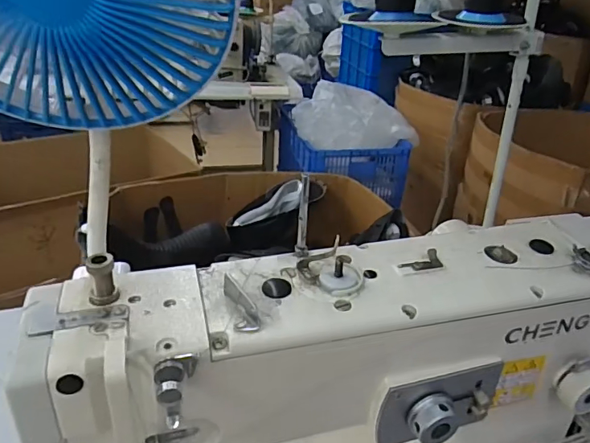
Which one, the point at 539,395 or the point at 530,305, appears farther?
the point at 539,395

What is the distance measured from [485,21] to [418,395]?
0.456 metres

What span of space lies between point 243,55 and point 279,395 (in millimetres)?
1703

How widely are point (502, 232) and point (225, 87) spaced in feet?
5.210

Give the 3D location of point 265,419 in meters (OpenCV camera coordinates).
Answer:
(-0.019, 0.134, 0.336)

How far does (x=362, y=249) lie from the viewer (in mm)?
396

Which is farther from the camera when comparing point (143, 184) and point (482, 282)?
point (143, 184)

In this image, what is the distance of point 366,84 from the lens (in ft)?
8.430

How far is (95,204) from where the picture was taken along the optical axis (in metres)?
0.340

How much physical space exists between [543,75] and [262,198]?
62.03 inches

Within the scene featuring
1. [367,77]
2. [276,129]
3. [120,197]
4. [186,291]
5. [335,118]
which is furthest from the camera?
[367,77]

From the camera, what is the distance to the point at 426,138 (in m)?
2.235

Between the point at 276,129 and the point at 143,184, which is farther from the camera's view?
the point at 276,129

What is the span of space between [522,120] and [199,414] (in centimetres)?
238.0

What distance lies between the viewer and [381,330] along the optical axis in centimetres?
32.6

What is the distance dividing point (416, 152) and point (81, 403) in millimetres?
2140

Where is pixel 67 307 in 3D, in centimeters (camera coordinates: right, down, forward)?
(-14.2, 5.3, 31.9)

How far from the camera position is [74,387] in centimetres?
28.5

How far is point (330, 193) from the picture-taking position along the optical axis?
1.356m

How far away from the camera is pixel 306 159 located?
5.785ft

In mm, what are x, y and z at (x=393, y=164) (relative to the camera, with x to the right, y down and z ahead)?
(368, -214, 1737)

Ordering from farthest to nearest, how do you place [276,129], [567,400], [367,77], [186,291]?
1. [367,77]
2. [276,129]
3. [567,400]
4. [186,291]

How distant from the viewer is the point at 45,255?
1239 millimetres
